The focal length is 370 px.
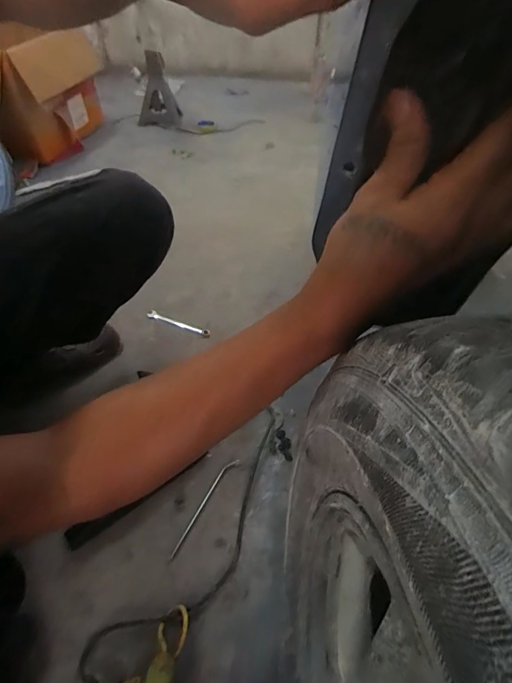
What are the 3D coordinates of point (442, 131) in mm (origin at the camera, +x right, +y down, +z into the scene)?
(106, -119, 210)

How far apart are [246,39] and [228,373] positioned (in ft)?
7.622

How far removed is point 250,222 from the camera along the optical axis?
113.9 centimetres

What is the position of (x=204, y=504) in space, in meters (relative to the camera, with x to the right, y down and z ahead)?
(-0.083, 0.262, 0.595)

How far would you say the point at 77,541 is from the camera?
538 millimetres

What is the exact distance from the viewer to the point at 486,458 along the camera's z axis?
95mm

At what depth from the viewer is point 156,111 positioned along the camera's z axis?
1563mm

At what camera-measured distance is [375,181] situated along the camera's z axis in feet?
0.704

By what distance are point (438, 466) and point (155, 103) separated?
73.18 inches

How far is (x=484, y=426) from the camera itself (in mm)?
101

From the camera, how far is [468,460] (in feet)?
0.326

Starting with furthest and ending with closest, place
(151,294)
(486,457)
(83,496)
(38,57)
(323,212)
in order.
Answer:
(38,57), (151,294), (323,212), (83,496), (486,457)

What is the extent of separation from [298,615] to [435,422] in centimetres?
37.8

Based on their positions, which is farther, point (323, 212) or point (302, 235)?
point (302, 235)

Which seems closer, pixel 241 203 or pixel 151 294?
pixel 151 294

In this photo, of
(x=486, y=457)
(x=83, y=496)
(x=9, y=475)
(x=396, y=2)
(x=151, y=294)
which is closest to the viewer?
(x=486, y=457)

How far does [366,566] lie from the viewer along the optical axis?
24.6 cm

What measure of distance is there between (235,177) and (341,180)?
1155 millimetres

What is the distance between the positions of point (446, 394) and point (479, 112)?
0.555 ft

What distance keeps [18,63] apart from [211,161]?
2.038ft

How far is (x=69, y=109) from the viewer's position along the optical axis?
127.3 centimetres

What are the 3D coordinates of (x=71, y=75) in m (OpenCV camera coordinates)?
(-0.586, -0.843, 1.174)

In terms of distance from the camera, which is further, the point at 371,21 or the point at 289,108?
the point at 289,108
